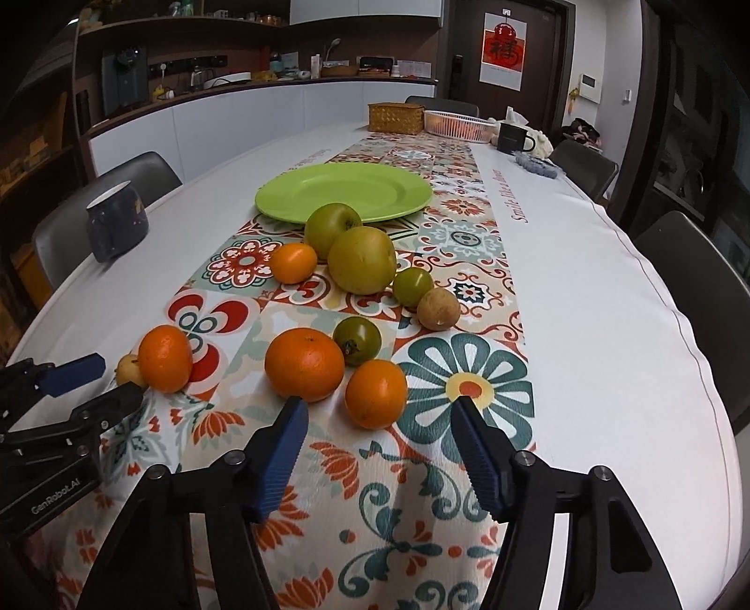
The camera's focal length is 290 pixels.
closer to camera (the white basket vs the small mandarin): the small mandarin
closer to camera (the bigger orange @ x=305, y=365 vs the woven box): the bigger orange
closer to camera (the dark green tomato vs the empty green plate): the dark green tomato
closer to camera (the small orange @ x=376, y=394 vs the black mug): the small orange
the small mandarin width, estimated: 1.5 inches
